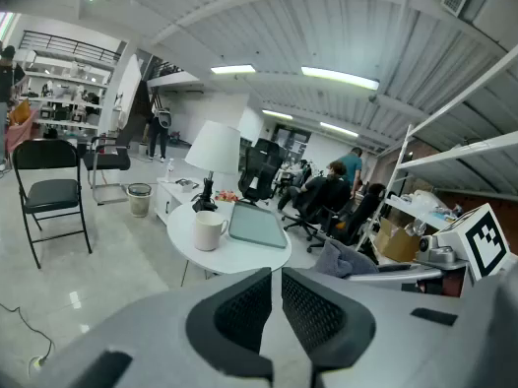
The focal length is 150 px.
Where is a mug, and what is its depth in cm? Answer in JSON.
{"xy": [208, 231], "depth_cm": 37.9}
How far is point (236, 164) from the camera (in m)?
0.564
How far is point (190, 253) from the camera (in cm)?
35.6
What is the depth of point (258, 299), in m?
0.087
